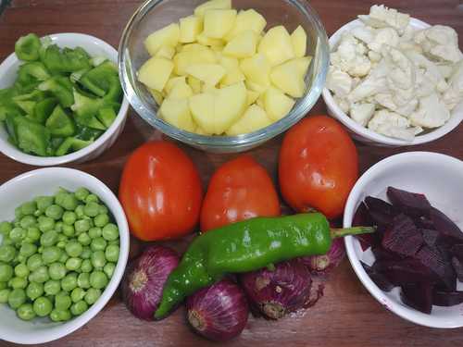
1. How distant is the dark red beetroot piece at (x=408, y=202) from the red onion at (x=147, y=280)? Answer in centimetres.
Straight line: 18.0 cm.
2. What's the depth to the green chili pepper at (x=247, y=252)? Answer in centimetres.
Around 42.5 cm.
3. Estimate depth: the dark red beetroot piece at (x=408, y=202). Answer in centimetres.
The camera is 46.1 cm from the dark red beetroot piece at (x=408, y=202).
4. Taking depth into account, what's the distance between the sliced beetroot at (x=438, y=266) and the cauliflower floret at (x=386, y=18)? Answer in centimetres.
Around 17.8 cm, point to point.
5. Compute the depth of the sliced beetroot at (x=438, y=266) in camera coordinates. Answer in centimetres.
43.4 cm.
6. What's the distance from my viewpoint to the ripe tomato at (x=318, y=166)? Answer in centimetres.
Depth: 45.8 cm.
